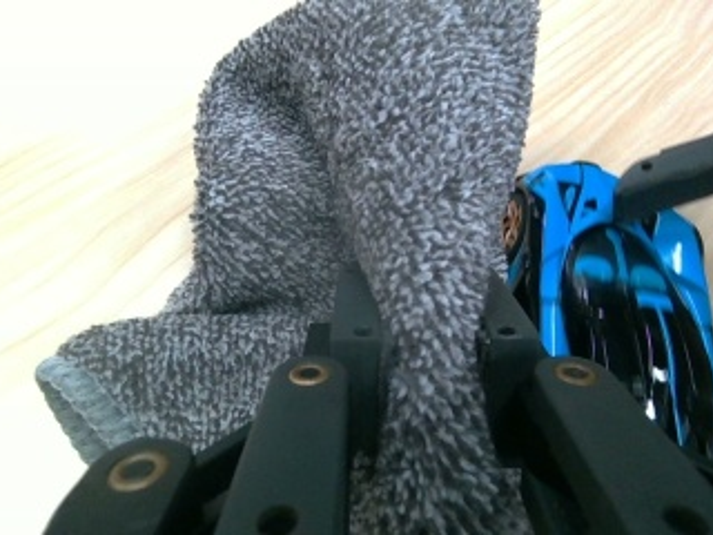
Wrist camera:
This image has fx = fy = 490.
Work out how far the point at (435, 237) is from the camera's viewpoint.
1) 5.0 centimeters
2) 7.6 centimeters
2) 7.6 centimeters
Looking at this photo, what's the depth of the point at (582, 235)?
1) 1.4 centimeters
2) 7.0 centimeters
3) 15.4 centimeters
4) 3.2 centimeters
3) 15.4 centimeters
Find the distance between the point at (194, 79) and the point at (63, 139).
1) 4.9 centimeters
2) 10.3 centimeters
1) 4.9 centimeters
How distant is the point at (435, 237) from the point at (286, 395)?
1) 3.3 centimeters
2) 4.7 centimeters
1) 3.3 centimeters
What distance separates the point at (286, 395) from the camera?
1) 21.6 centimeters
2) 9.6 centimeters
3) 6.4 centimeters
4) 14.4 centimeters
3) 6.4 centimeters
